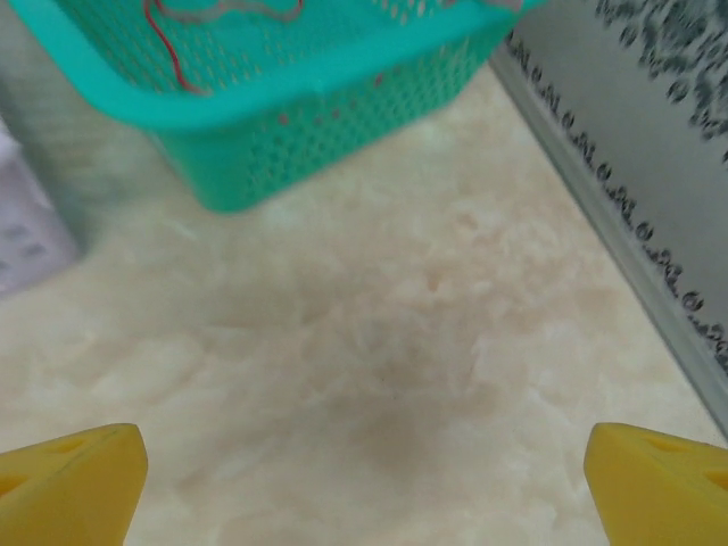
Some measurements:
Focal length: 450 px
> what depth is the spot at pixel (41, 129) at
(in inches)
The spot at pixel (41, 129) sits about 9.9 in away.
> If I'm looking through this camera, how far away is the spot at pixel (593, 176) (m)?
The spot at pixel (593, 176) sits about 0.363 m away.
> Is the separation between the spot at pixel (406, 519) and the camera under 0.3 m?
yes
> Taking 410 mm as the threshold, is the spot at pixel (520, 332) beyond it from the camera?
no
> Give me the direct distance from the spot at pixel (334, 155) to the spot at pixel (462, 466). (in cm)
Close to 17.3 cm.
